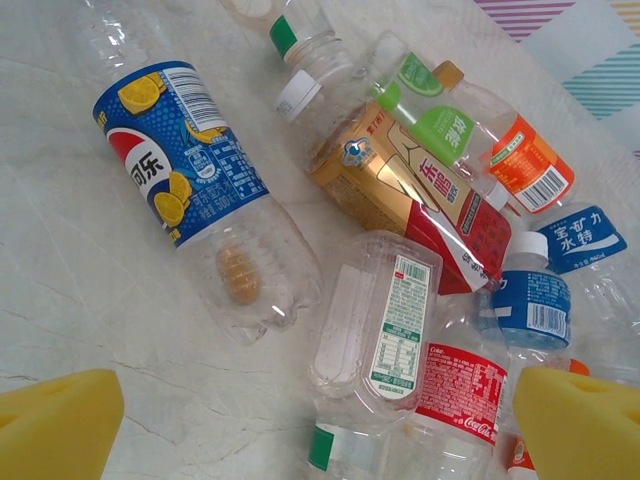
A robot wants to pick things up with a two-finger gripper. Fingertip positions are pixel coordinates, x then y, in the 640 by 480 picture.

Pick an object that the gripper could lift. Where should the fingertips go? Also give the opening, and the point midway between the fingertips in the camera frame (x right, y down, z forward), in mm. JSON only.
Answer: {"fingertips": [[139, 246], [274, 189]], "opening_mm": 81, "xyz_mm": [-54, -14, 209]}

